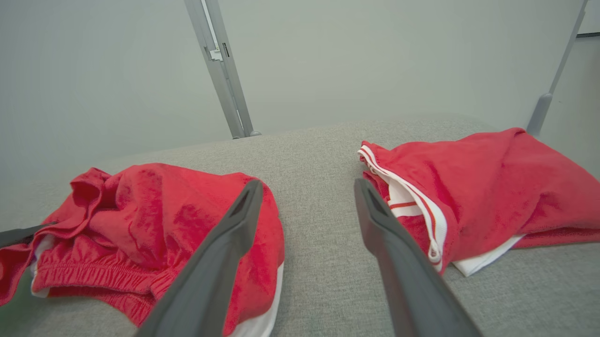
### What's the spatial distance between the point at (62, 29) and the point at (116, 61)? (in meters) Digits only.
0.146

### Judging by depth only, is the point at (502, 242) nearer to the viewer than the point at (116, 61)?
yes

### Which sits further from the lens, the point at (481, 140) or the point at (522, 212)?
point at (481, 140)

